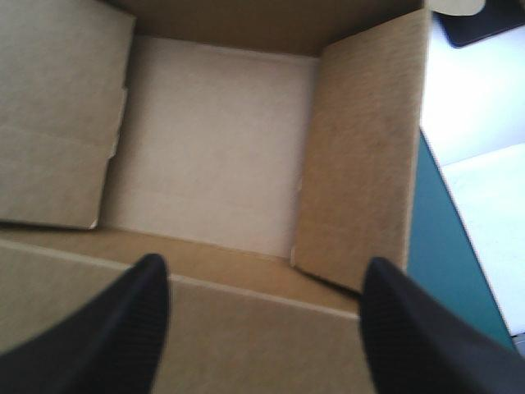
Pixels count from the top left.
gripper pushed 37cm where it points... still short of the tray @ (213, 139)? nope
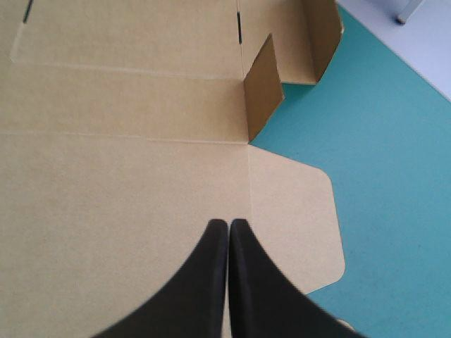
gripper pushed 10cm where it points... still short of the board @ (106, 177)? yep
